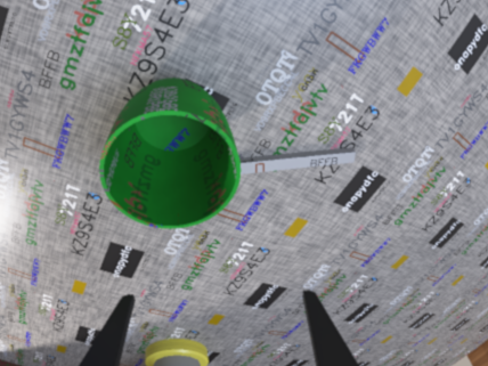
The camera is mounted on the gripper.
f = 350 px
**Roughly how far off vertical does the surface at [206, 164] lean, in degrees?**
8 degrees

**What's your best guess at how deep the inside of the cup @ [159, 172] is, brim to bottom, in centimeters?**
7.2 cm

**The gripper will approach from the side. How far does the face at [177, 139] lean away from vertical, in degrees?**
90 degrees

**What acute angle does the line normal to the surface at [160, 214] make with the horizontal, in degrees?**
0 degrees

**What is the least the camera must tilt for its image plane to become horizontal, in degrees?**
37 degrees

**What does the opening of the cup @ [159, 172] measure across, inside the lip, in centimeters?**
7.1 cm

